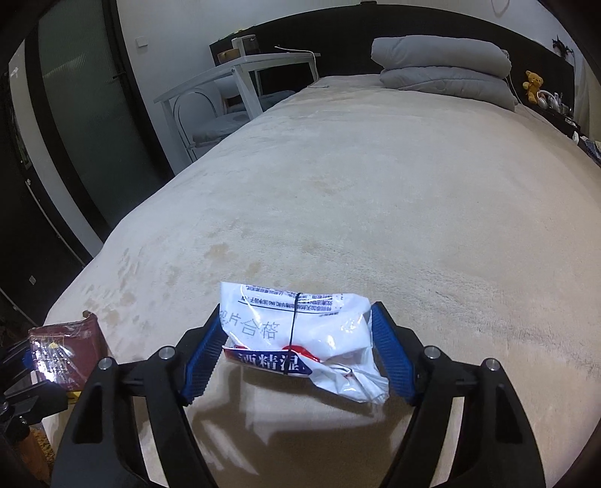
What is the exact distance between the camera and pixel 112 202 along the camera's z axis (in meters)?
1.054

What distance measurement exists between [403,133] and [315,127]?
17.6 centimetres

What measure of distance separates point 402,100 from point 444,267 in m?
0.659

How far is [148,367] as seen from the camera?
0.061 metres

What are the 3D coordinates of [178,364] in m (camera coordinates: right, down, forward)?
(-0.043, 0.041, 0.067)

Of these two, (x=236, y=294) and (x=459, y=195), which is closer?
(x=236, y=294)

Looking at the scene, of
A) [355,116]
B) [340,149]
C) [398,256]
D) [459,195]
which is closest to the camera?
[398,256]

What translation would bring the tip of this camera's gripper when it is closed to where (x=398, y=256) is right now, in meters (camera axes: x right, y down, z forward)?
(0.074, -0.031, 0.032)

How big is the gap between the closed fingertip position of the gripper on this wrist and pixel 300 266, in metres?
0.050

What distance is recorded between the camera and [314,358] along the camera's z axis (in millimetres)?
86

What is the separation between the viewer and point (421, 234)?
0.562 ft

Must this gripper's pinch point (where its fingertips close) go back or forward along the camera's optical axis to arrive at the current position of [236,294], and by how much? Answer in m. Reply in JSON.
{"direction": "back", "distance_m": 0.024}

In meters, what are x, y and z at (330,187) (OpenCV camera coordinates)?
(0.036, -0.068, 0.242)

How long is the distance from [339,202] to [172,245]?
0.593 feet

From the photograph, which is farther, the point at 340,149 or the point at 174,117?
the point at 174,117

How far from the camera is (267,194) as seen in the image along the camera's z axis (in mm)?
252

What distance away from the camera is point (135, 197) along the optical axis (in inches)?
47.58

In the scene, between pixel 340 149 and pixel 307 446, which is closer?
pixel 307 446

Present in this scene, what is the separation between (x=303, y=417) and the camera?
0.104 metres

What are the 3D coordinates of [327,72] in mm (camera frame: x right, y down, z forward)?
(214, -1275, 1291)

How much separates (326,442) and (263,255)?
0.474 feet

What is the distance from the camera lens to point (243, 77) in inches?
27.11

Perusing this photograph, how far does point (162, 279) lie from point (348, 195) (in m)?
0.204

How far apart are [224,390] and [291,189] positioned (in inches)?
8.18

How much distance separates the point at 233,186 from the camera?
283mm

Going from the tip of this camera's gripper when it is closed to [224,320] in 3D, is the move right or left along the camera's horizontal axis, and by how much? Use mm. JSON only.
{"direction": "left", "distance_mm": 34}

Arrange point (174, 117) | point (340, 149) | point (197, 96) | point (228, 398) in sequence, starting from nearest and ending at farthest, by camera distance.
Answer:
point (228, 398), point (340, 149), point (174, 117), point (197, 96)
